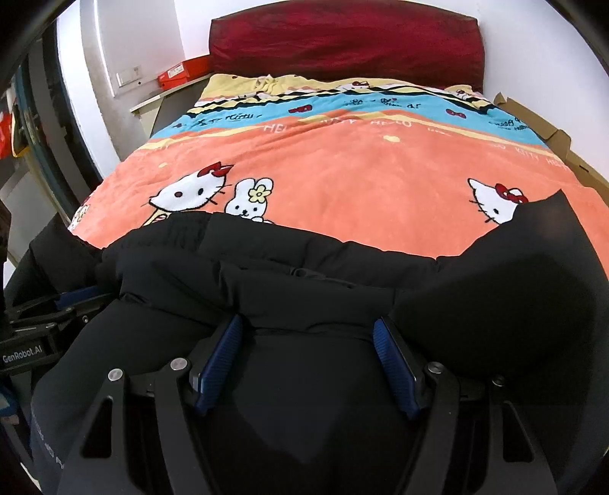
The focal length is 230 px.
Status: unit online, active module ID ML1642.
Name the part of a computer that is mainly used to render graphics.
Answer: The GPU, or graphics card.
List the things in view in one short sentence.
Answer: There are black grippers, a puffy black fabric item, a bed with a cartoon-patterned cover, a dark red headboard, a red box and some cardboard.
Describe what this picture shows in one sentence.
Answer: Black grippers with blue pads hold a puffy black garment or cloth in front of a bed with a colourful cartoon-cat cover and a dark red headboard.
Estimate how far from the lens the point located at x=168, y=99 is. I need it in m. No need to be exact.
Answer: 0.80
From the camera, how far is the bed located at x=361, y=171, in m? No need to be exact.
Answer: 0.34
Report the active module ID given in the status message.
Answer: The active module ID is ML1642.
